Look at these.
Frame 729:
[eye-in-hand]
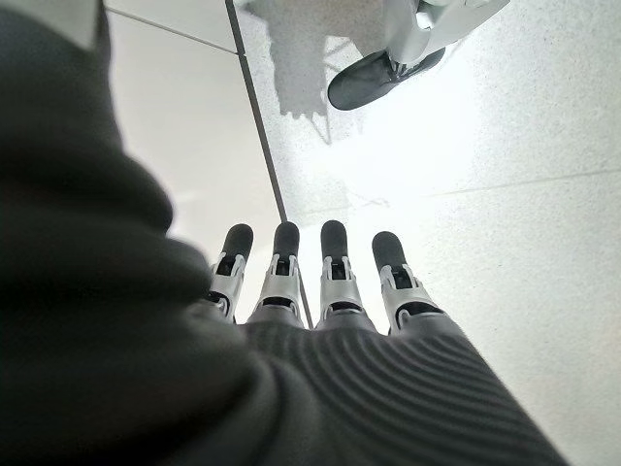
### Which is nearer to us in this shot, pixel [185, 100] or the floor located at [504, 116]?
Pixel [185, 100]

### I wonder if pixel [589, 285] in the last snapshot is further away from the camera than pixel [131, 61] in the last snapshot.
Yes

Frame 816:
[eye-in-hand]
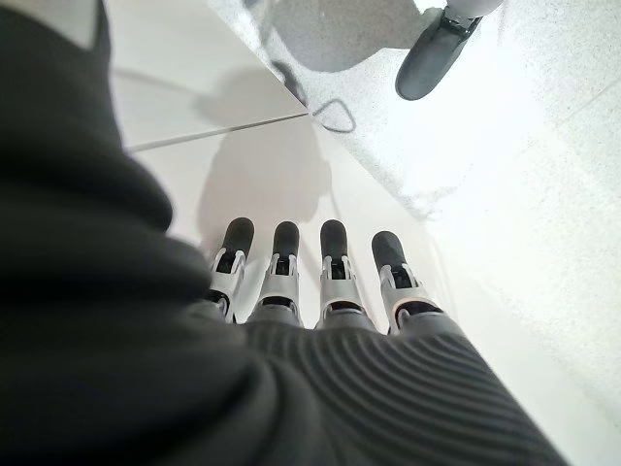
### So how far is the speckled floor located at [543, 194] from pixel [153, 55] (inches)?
About 22 in

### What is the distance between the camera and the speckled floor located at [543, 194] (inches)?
About 18 in

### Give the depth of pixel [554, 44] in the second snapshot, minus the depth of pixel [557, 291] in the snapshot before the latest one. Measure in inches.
-5 in

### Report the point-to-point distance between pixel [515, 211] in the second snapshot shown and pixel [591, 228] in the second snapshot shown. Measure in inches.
About 5 in

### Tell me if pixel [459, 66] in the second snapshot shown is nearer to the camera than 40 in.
Yes

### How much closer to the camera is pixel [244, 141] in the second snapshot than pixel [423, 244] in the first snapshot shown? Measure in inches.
12 in

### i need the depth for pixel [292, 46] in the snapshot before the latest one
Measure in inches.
About 18 in

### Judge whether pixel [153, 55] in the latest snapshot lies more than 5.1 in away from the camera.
Yes

